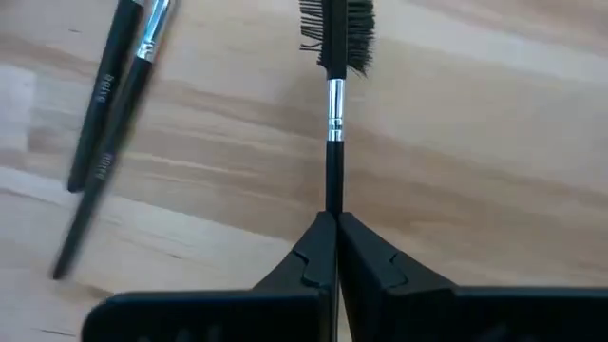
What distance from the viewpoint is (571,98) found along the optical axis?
120 mm

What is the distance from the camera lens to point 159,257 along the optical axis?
0.13 metres

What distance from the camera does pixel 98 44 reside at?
125 millimetres

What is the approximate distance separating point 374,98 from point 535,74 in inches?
2.48

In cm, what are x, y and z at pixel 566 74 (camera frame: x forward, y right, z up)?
(11.9, 10.0, 3.8)

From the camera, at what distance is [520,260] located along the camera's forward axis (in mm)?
127

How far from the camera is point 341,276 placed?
91mm

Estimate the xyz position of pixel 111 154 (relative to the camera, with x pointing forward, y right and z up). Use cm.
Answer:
(12.9, -8.4, 0.7)

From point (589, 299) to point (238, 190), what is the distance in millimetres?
112

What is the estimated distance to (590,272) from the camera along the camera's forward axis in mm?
126

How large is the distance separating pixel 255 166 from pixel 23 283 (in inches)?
4.64

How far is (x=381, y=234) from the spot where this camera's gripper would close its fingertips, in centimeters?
2.8

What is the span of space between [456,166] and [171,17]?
0.13 meters

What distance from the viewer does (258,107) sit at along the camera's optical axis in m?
0.12

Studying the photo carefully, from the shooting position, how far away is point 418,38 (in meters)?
0.12

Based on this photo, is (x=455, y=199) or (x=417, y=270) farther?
(x=455, y=199)

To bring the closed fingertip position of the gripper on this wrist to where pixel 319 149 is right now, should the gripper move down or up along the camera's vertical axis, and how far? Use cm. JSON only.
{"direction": "up", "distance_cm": 2.7}

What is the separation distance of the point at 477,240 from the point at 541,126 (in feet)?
0.17

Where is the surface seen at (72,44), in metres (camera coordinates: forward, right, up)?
(0.125, -0.098, 0.052)

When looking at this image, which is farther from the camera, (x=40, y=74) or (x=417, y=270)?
(x=40, y=74)

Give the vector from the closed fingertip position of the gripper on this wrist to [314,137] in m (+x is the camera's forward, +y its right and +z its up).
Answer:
(0.016, -0.009, 0.032)

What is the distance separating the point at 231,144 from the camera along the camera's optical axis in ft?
0.42

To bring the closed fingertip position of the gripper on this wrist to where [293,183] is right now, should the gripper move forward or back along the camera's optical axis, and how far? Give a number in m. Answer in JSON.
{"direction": "forward", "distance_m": 0.018}

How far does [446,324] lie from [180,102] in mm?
122
